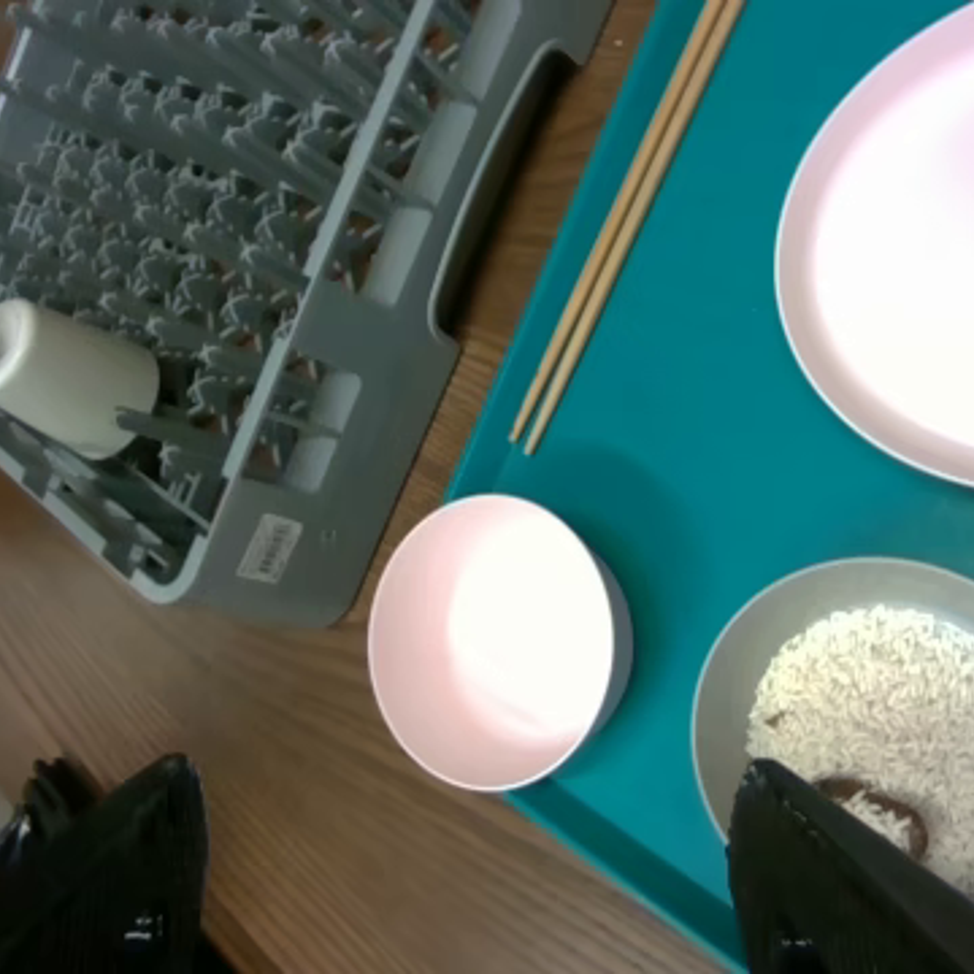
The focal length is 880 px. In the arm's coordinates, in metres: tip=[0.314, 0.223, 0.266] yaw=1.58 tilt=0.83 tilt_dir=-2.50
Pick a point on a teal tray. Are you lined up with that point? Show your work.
Teal tray: pixel (702, 469)
Where the gripper would land, going straight down: (863, 715)
Error right in the image ≈ -0.058 m
Error up in the image ≈ 0.098 m
Image right, in the arm's axes = (cos(yaw), sin(yaw)) = (cos(1.58), sin(1.58)) = (-0.009, 1.000)
Image up, in the arm's axes = (-sin(yaw), cos(yaw)) = (-1.000, -0.009)
Move = error right × image right + error up × image up = -0.058 × (-0.009, 1.000) + 0.098 × (-1.000, -0.009) = (-0.097, -0.059) m
New position = tip + move = (0.314, 0.223) + (-0.097, -0.059) = (0.217, 0.164) m
Length of the move = √((-0.097)² + (-0.059)²) = 0.114 m
Lined up (within 0.02 m)? 0.114 ≥ 0.02, so no
